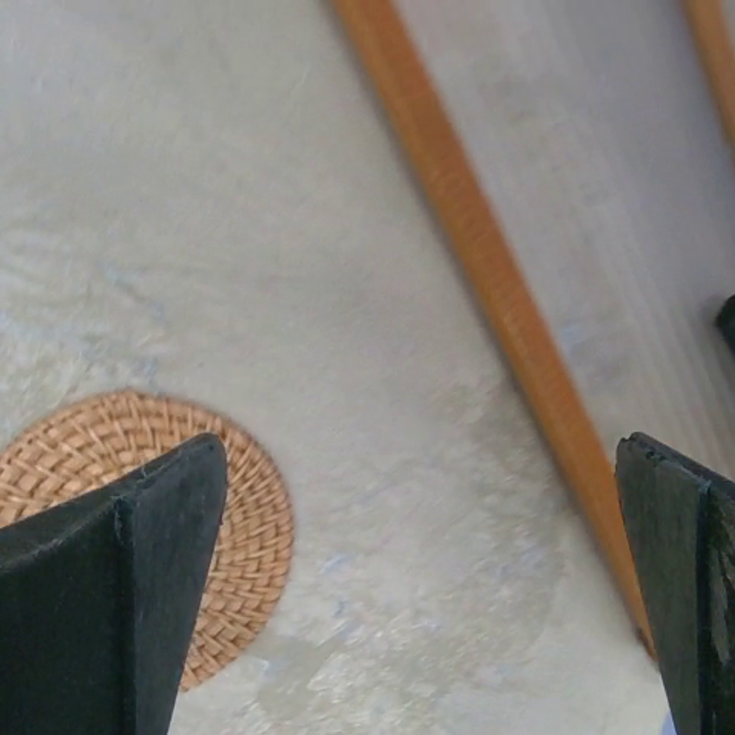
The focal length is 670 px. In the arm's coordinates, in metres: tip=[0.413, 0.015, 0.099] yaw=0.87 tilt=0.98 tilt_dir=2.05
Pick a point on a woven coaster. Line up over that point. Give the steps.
Woven coaster: pixel (120, 427)
Spot straight below the gripper: (287, 417)
Gap right in the image ≈ -0.055 m
Gap up in the image ≈ 0.000 m
Image right, in the arm's axes = (cos(yaw), sin(yaw)) = (cos(0.87), sin(0.87)) = (0.645, 0.764)
Image up, in the arm's axes = (-sin(yaw), cos(yaw)) = (-0.764, 0.645)
Move = gap right × image right + gap up × image up = -0.055 × (0.645, 0.764) + 0.000 × (-0.764, 0.645) = (-0.035, -0.042) m
Goal = tip + move = (0.413, 0.015) + (-0.035, -0.042) = (0.378, -0.027) m
Distance to move = √((-0.035)² + (-0.042)²) = 0.055 m
Lined up before the move (within 0.02 m)? 0.055 ≥ 0.02, so no
